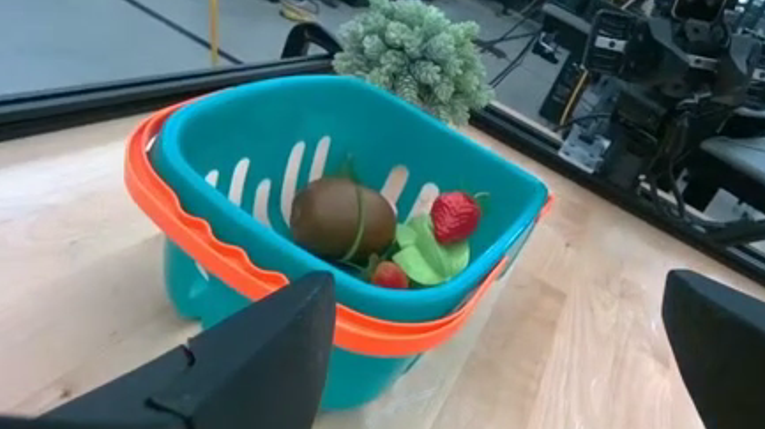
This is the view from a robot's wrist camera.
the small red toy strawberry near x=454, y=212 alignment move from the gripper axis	left by 1 cm, then down by 7 cm
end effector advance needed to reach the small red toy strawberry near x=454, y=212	24 cm
